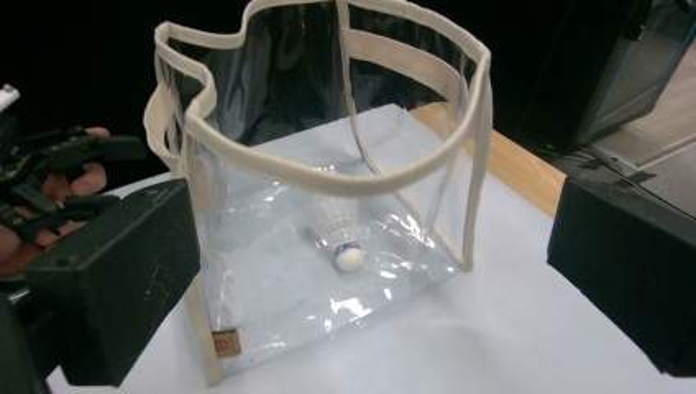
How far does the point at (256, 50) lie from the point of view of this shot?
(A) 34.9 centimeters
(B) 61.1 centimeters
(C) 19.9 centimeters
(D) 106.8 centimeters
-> A
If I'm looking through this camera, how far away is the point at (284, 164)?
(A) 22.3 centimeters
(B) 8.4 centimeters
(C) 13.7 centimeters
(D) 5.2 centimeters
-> C
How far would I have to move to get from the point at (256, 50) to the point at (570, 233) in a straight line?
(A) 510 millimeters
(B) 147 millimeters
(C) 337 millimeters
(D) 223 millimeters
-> C
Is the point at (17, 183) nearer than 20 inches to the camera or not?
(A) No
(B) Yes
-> B
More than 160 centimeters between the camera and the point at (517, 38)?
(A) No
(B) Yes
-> A
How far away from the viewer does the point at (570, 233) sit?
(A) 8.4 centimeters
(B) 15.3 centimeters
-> A
